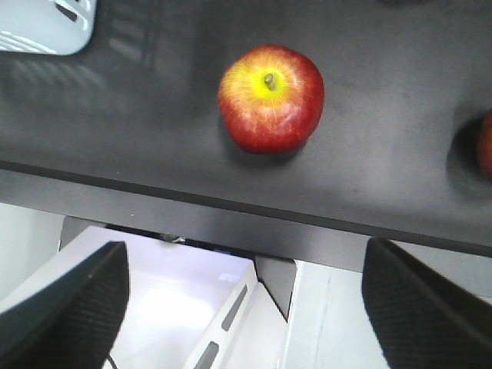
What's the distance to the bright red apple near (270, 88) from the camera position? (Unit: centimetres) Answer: roughly 25.3 cm
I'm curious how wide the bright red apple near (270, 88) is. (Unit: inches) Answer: roughly 2.9 in
